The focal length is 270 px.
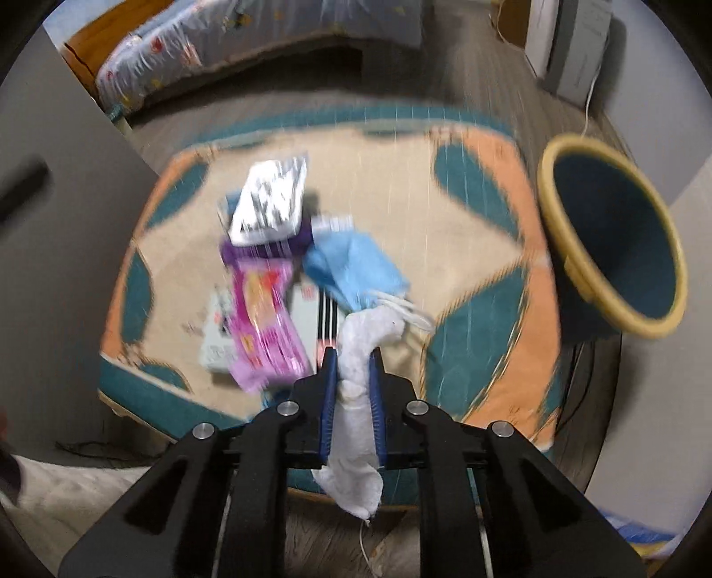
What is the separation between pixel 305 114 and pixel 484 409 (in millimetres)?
391

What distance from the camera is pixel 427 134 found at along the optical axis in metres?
0.268

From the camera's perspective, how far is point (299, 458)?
62 millimetres

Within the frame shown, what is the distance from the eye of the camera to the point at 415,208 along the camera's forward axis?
0.809 ft

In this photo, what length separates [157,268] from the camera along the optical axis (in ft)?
0.911

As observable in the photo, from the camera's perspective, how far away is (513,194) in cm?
23.1

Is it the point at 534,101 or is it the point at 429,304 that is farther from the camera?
the point at 534,101

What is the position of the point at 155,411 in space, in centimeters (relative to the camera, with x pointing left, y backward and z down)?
(20.6, -21.1, 12.6)

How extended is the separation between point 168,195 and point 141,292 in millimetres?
153

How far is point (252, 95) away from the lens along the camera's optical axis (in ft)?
2.700

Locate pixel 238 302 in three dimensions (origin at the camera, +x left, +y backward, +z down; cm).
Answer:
(8.9, -19.9, 0.9)

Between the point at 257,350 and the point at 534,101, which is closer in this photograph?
the point at 257,350

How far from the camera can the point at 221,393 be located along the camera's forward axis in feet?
0.695

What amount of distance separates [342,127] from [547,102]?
0.955 meters

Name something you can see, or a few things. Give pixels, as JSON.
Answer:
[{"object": "white crumpled tissue", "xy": [356, 427]}]

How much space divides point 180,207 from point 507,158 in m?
0.417

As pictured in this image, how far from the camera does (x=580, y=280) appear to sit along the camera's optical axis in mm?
176

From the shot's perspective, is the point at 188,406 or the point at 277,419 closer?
the point at 277,419
